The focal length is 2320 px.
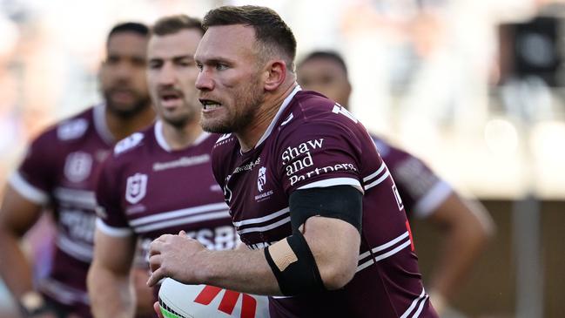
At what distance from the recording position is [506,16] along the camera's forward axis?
29.7 metres

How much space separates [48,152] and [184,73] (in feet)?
9.49

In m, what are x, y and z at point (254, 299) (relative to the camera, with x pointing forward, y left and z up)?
(8.91, 0.11, -0.54)

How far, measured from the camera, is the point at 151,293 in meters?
11.9

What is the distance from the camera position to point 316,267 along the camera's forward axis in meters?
7.35

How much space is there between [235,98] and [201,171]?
307 centimetres

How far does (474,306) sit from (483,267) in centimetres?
51

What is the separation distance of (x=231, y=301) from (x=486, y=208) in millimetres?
20677

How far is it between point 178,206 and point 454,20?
18615 mm

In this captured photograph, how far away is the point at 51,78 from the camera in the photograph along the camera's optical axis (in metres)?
29.2

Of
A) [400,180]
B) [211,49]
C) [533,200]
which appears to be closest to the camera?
[211,49]

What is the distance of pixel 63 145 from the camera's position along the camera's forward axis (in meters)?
14.2

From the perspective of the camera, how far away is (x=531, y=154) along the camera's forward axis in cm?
2608

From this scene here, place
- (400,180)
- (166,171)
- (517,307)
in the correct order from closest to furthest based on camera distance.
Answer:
(166,171) < (400,180) < (517,307)

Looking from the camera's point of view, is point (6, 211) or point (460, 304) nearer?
point (6, 211)

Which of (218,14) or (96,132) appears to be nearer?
(218,14)

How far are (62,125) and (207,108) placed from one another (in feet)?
20.4

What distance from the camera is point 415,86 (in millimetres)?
28984

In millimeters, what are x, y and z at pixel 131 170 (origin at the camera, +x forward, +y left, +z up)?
(11445, 746, -56)

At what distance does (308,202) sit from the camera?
746 centimetres

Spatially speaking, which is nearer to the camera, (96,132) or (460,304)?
(96,132)

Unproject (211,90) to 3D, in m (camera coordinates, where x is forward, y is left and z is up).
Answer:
(8.28, 0.25, 0.25)

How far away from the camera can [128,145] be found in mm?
11727
